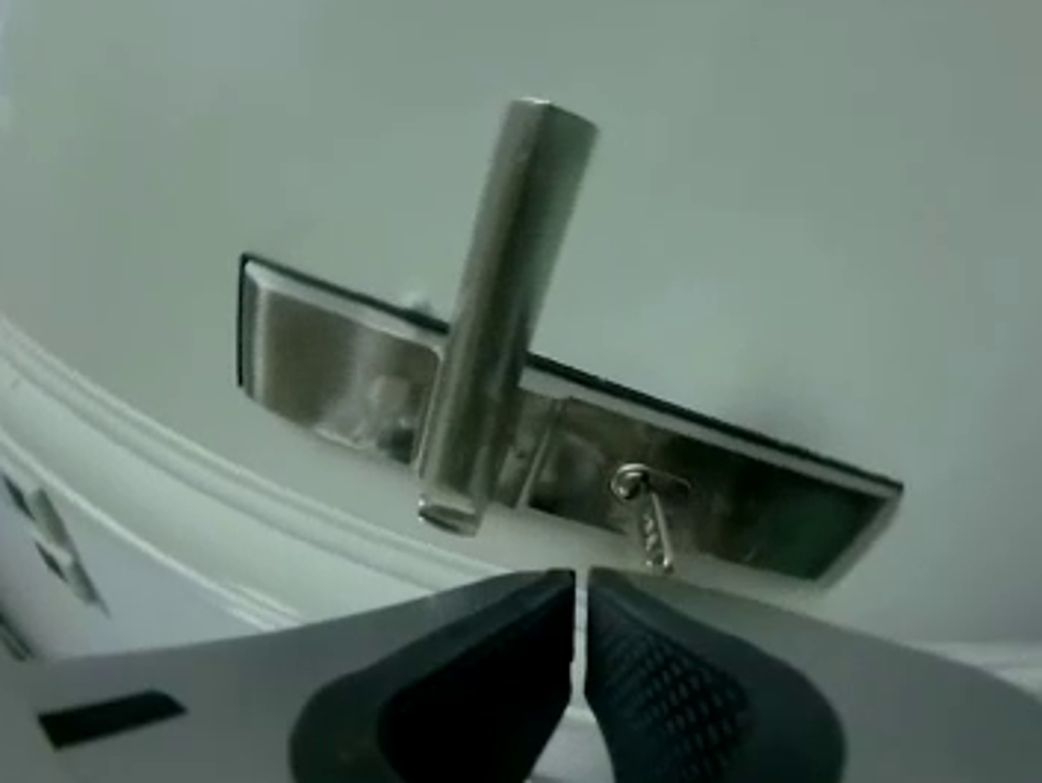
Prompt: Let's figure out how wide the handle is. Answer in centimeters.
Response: 1.8 cm

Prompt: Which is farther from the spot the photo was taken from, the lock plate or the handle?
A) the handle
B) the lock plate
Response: B)

